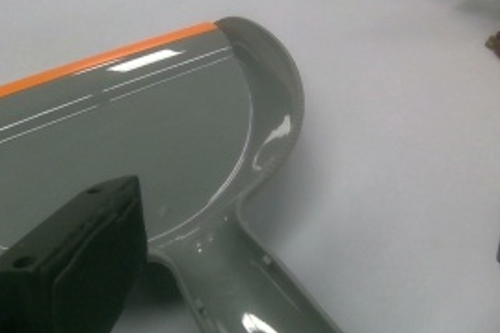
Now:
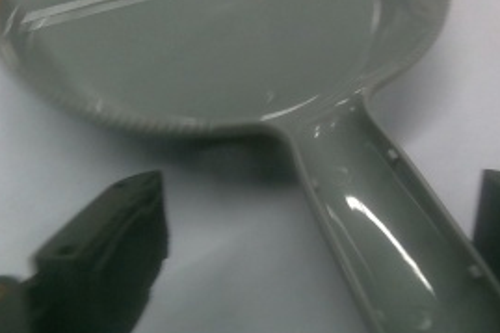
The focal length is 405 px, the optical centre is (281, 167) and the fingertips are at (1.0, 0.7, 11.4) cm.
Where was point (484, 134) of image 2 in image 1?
[356, 225]
